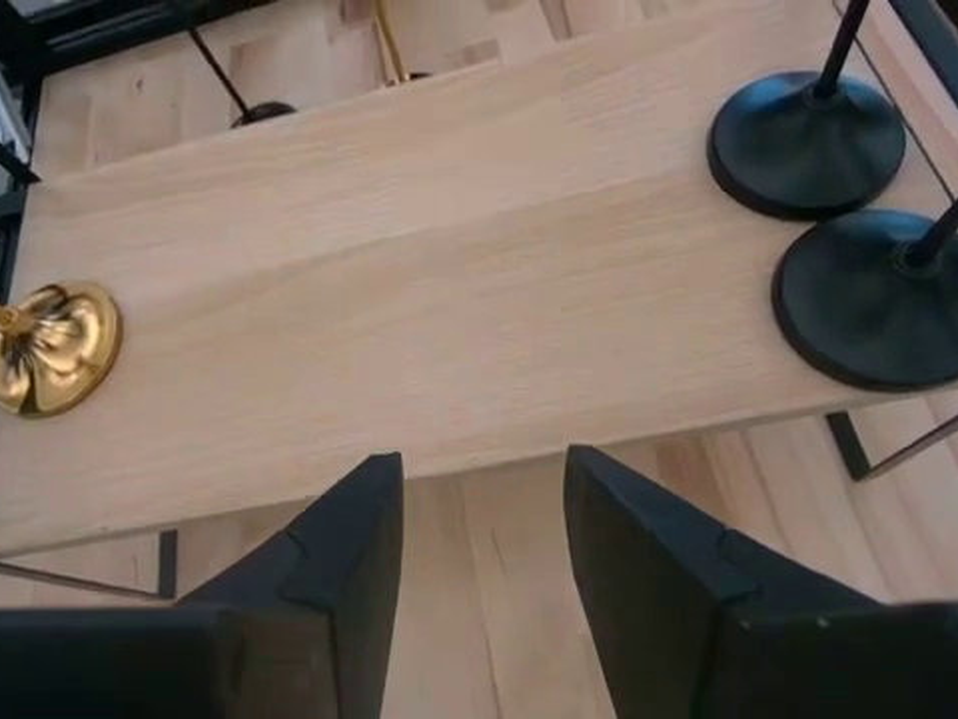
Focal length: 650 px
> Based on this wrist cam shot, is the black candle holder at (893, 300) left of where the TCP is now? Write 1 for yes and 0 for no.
0
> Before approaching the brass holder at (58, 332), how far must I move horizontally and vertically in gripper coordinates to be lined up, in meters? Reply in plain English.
The sideways and vertical offset from the gripper's axis to the brass holder at (58, 332) is 0.174 m left and 0.032 m down.
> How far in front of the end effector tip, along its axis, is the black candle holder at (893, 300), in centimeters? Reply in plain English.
The axial distance from the jaws to the black candle holder at (893, 300) is 11.2 cm.
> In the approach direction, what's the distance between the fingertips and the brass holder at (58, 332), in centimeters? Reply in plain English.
The approach-axis offset between the TCP and the brass holder at (58, 332) is 17.5 cm.
